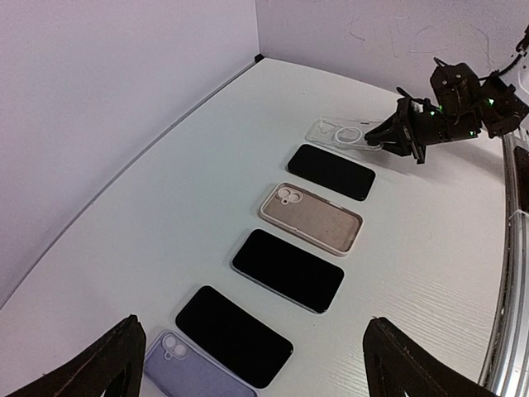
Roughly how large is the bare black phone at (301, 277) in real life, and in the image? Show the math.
Real span ≈ 14.5 cm
Endpoints: (241, 247), (335, 294)
Span in pixels = √((335 − 241)² + (294 − 247)²) = 105 px
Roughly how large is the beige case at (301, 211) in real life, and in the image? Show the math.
Real span ≈ 14.9 cm
Endpoints: (270, 196), (354, 238)
Span in pixels = √((354 − 270)² + (238 − 196)²) = 94 px
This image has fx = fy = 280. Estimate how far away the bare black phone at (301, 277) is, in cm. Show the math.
Depth = focal length × real span / span in pixels = 280 × 14.5 / 105 = 38.7 cm
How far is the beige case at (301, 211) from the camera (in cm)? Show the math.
Depth = focal length × real span / span in pixels = 280 × 14.9 / 94 = 44.4 cm
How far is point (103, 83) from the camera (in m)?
0.44
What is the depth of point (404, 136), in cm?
40.2
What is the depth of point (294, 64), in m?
0.74
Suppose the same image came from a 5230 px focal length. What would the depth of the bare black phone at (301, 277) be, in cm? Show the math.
Depth = focal length × real span / span in pixels = 5230 × 14.5 / 105 = 722.2 cm
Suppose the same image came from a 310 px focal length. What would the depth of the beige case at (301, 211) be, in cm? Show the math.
Depth = focal length × real span / span in pixels = 310 × 14.9 / 94 = 49.1 cm
